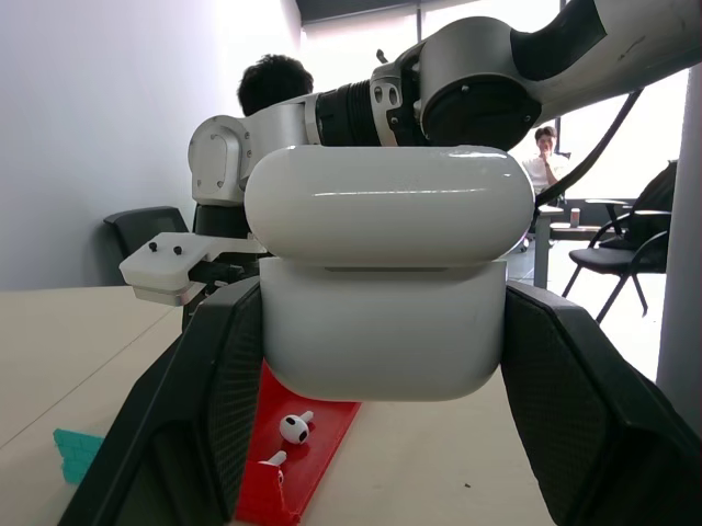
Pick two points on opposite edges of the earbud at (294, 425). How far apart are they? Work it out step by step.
Physical span: about 1.8 cm
Edge pixels: (281, 422), (308, 429)
Span in pixels = sqrt((308 - 281)^2 + (429 - 422)^2) = 28 px
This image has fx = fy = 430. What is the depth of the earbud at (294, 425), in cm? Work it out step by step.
Depth = focal length * physical span / span in pixels = 430 * 1.8 / 28 = 27.6 cm
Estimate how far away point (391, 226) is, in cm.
7.8
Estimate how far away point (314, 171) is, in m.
0.08
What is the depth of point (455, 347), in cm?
8.5
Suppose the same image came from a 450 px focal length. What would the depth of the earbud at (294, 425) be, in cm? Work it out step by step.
Depth = focal length * physical span / span in pixels = 450 * 1.8 / 28 = 28.9 cm
